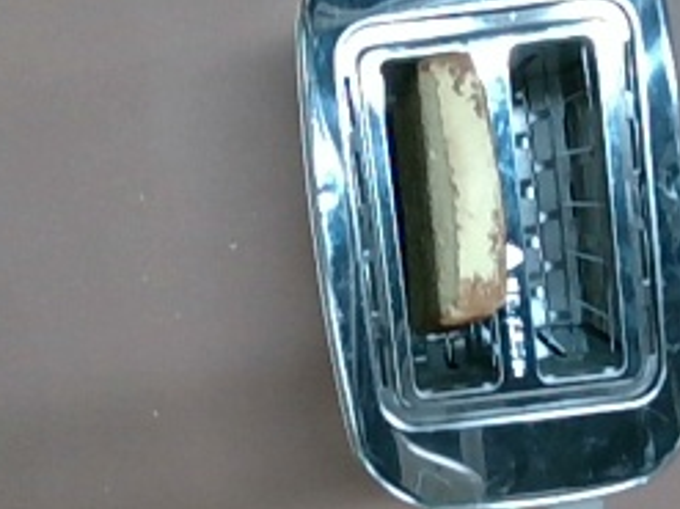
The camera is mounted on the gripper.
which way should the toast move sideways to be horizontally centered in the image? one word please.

Left

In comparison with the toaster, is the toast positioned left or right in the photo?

Left

